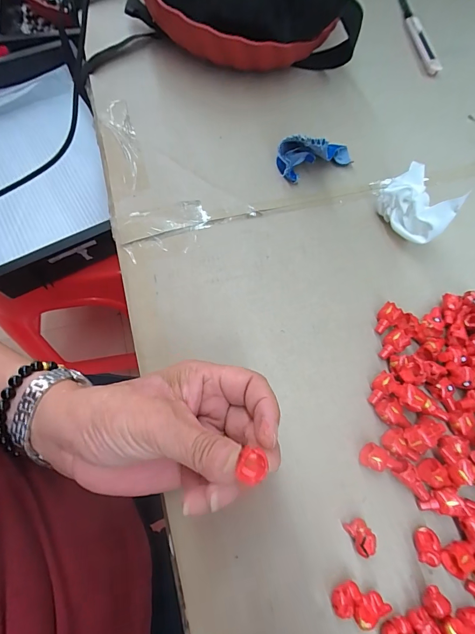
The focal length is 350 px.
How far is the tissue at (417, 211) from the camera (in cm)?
30.0
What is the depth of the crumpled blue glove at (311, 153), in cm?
32.9
